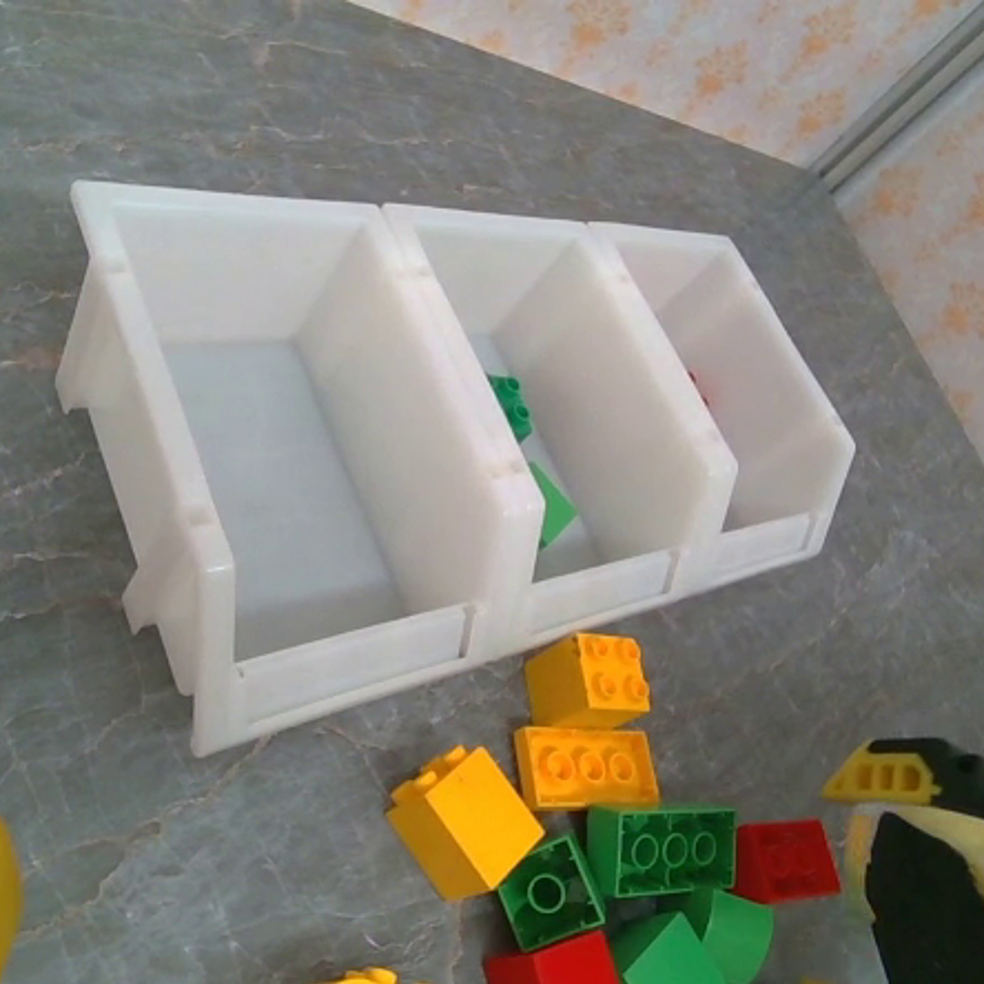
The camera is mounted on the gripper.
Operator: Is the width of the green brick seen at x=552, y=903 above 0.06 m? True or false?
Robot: false
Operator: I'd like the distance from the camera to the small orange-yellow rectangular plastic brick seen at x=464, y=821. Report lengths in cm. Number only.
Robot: 29.4
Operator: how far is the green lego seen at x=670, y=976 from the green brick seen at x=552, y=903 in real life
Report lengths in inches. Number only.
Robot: 1.9
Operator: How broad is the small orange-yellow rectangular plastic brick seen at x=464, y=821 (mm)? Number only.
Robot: 41
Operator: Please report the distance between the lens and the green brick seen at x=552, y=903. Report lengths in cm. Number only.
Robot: 30.5
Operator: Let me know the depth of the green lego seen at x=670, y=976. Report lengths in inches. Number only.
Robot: 12.0
